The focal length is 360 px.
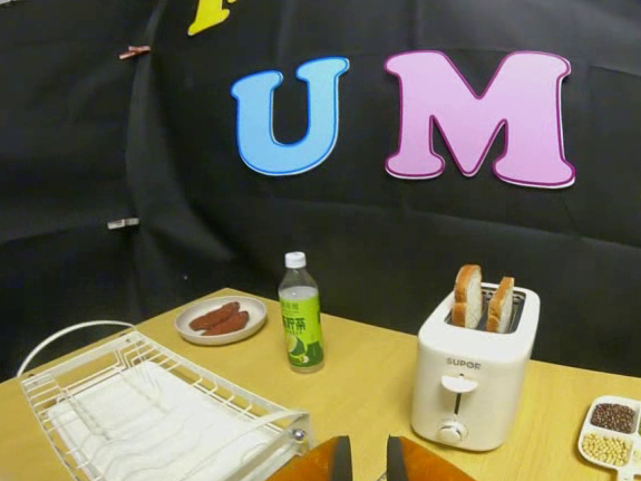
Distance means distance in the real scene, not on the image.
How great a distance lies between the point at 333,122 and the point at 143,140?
67.2cm

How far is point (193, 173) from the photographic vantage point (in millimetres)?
964

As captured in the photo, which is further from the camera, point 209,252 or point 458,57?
point 209,252

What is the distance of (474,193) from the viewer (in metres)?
0.613

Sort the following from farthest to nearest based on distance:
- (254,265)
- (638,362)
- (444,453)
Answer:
1. (254,265)
2. (638,362)
3. (444,453)

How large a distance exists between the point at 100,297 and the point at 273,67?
883 mm

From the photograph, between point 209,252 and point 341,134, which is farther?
point 209,252

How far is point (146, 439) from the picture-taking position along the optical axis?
36.8 cm

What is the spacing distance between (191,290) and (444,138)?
863mm

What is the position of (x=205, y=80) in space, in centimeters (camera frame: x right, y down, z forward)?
(-33.0, -51.5, 89.1)

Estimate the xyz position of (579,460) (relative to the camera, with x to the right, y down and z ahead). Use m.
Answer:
(0.289, 0.279, 0.261)

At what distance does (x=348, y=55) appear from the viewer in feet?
2.223

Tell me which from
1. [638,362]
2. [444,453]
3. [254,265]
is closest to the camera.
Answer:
[444,453]

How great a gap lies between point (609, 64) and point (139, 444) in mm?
1018

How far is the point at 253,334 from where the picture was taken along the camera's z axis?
2.266 ft

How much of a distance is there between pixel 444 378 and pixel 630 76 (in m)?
0.690

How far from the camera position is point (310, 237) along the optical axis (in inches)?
31.76

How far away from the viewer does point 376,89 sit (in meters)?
0.664

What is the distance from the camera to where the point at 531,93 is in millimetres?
521

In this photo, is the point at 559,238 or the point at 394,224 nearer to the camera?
the point at 559,238

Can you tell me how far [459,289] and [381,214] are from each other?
1.139ft

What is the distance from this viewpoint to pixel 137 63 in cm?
98.2

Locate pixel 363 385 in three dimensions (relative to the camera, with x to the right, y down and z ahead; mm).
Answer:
(60, 244, 495)
